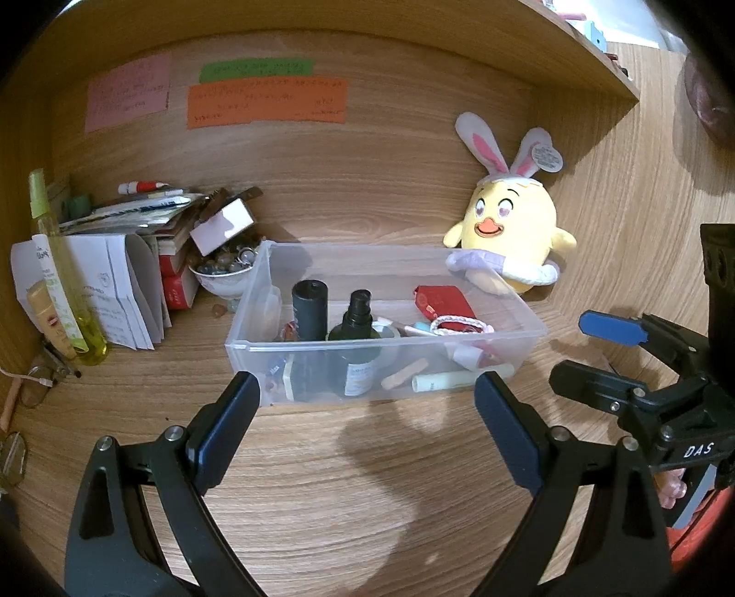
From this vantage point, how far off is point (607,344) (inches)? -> 11.3 in
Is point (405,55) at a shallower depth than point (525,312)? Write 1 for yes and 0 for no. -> 0
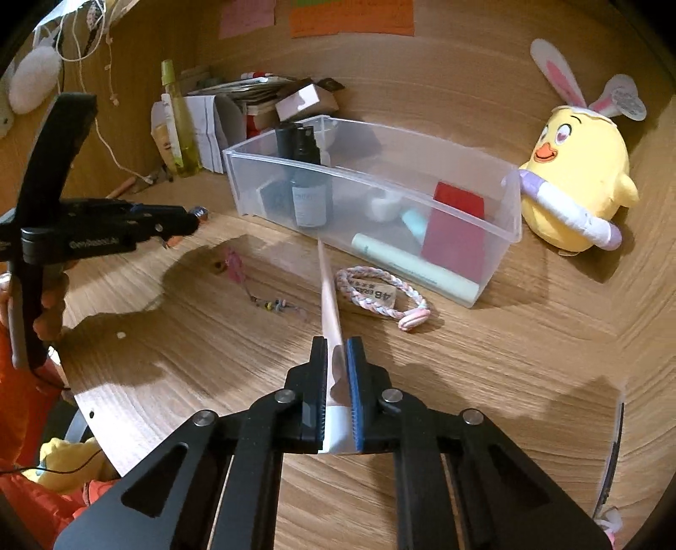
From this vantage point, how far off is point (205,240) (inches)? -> 9.5 in
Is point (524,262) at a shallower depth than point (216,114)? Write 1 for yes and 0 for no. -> 1
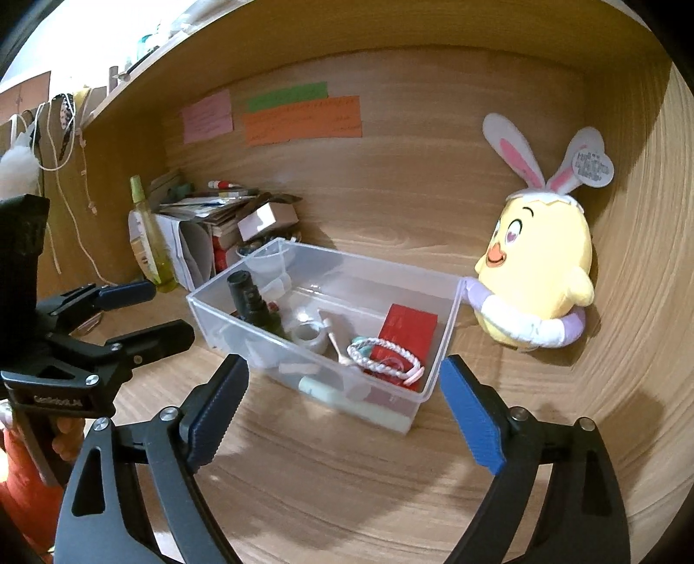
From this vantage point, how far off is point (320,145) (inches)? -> 14.2 in
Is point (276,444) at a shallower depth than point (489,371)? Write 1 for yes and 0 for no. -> 1
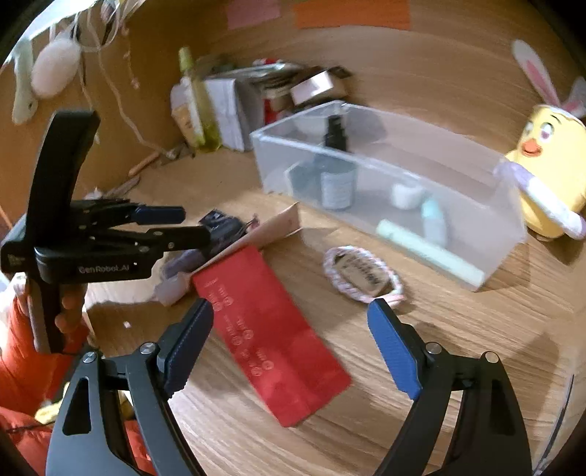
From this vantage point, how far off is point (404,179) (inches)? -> 5.3 in
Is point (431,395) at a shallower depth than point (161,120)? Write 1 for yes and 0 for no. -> 1
